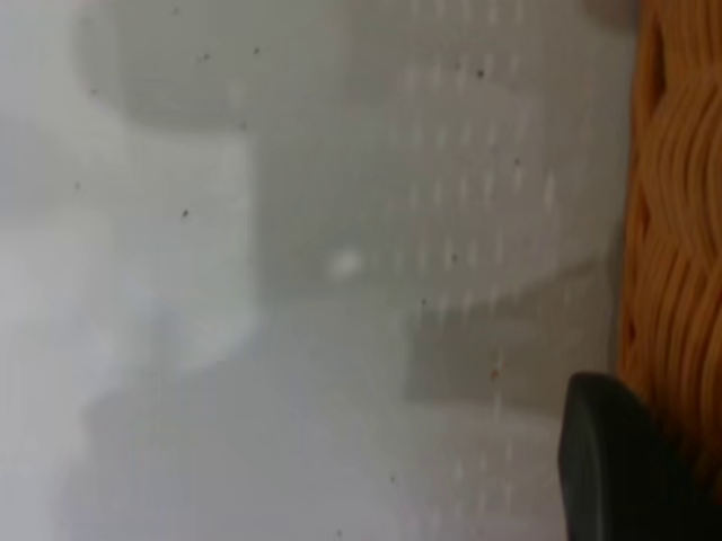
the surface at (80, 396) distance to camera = 15.8 cm
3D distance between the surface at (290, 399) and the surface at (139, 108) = 7.3 cm
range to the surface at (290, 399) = 16.4 cm
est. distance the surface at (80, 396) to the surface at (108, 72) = 7.2 cm
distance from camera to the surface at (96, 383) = 15.8 cm
